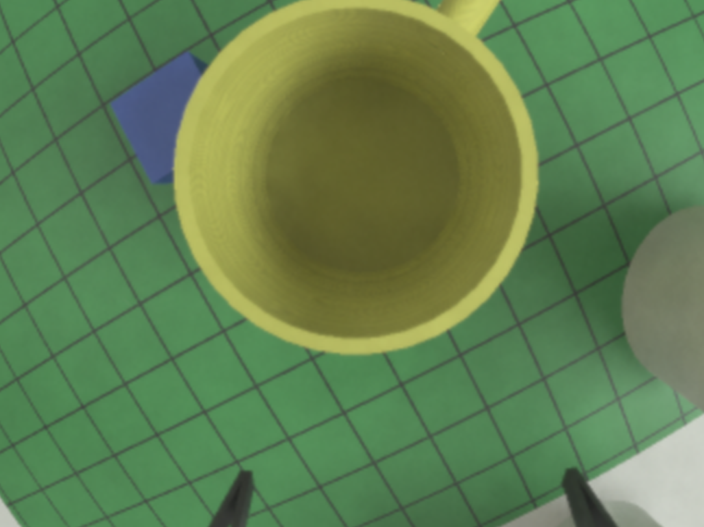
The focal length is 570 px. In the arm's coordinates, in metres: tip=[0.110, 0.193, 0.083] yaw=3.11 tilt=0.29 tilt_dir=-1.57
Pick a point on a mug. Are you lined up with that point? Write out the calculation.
Mug: at (360, 164)
Spot straight below the gripper: (397, 369)
Gap right in the picture: about -0.013 m
Gap up in the picture: about 0.069 m
Picture right, in the arm's axes = (cos(yaw), sin(yaw)) = (cos(3.11), sin(3.11)) = (-1.000, 0.032)
Picture up, in the arm's axes = (-sin(yaw), cos(yaw)) = (-0.032, -1.000)
Move = gap right * picture right + gap up * picture up = -0.013 * (-1.000, 0.032) + 0.069 * (-0.032, -1.000) = (0.011, -0.069) m
Target = tip + move = (0.110, 0.193) + (0.011, -0.069) = (0.121, 0.124) m
Distance to move = sqrt(0.011^2 + (-0.069)^2) = 0.070 m
Lined up (within 0.02 m)? 0.070 >= 0.02, so no
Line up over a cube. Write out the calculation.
Cube: at (160, 114)
Spot straight below the gripper: (397, 369)
Gap right in the picture: about -0.070 m
Gap up in the picture: about 0.083 m
Picture right, in the arm's axes = (cos(yaw), sin(yaw)) = (cos(3.11), sin(3.11)) = (-1.000, 0.032)
Picture up, in the arm's axes = (-sin(yaw), cos(yaw)) = (-0.032, -1.000)
Move = gap right * picture right + gap up * picture up = -0.070 * (-1.000, 0.032) + 0.083 * (-0.032, -1.000) = (0.067, -0.085) m
Target = tip + move = (0.110, 0.193) + (0.067, -0.085) = (0.177, 0.108) m
Distance to move = sqrt(0.067^2 + (-0.085)^2) = 0.108 m
Lined up to begin with (within 0.02 m)? 0.108 >= 0.02, so no
